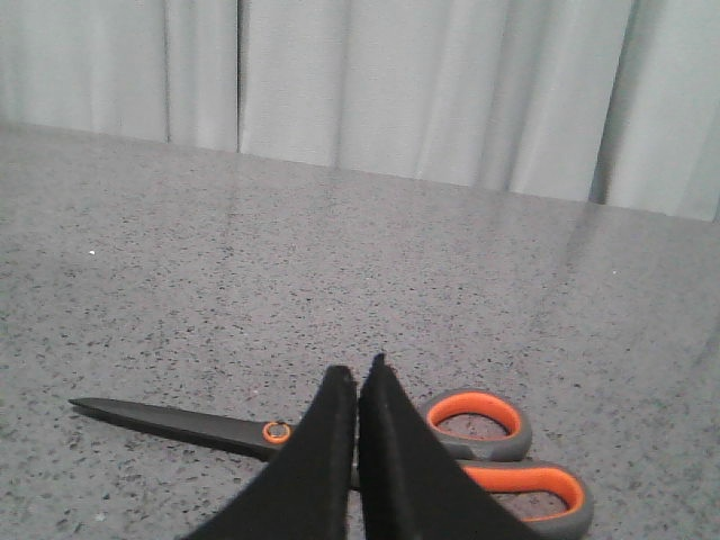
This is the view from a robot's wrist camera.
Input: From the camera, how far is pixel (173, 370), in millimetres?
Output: 248 millimetres.
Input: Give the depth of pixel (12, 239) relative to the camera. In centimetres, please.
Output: 33.7 centimetres.
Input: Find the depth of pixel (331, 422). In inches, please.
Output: 3.5 inches.
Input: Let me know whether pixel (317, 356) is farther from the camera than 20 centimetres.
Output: Yes.
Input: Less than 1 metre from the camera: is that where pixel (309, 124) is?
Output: Yes.
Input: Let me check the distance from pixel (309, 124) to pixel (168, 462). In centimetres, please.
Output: 43.5 centimetres.
